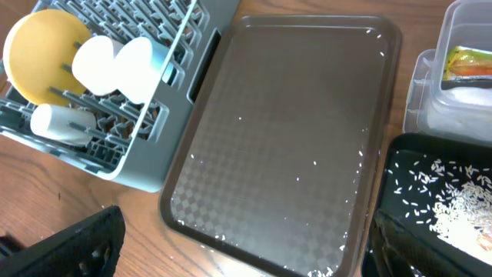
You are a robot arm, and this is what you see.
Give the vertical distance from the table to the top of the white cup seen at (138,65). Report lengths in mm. About 103 mm
